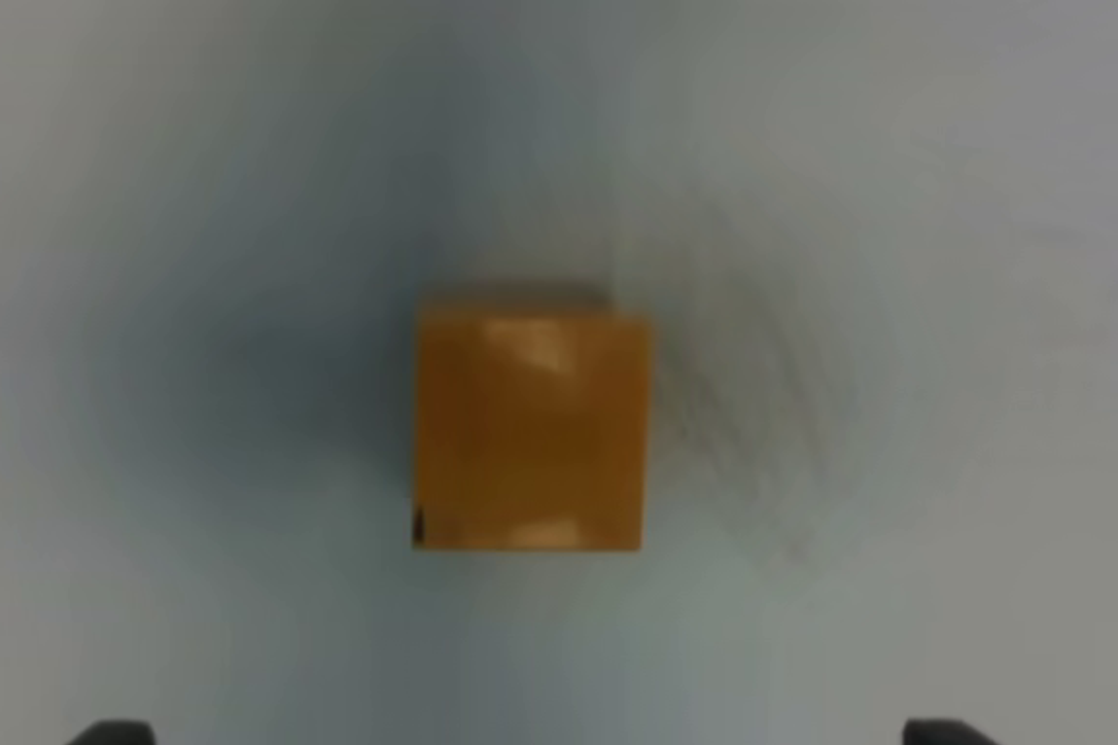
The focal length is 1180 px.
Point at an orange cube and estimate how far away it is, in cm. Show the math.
Location: (531, 384)
Endpoints: (417, 421), (647, 424)
Size in pixels = √((647 − 417)² + (424 − 421)²) = 230 px
True size ≈ 4.1 cm
Depth = focal length × true size / size in pixels = 1180 × 4.1 / 230 = 21.0 cm
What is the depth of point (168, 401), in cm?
25.1
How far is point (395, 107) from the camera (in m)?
0.240
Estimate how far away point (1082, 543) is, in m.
0.273
